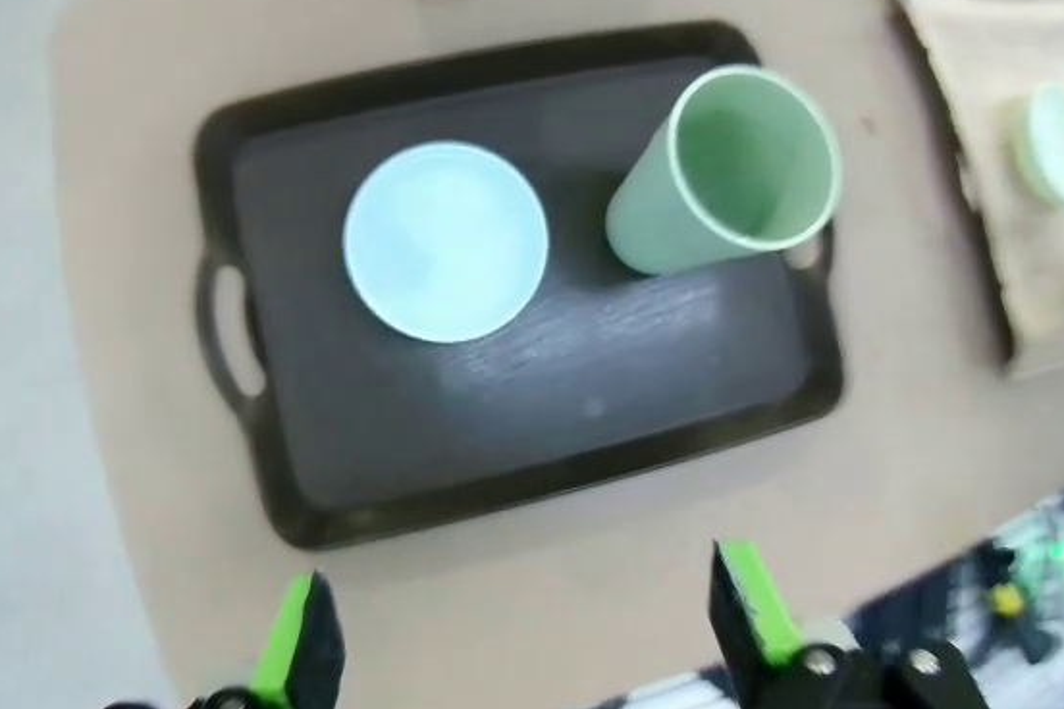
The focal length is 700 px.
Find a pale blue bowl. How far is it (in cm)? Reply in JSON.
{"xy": [448, 228], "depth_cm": 41.3}
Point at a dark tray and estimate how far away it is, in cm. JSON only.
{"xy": [382, 434], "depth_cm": 43.4}
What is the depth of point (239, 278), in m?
0.427
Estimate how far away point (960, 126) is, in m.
0.481
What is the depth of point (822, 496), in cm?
49.3
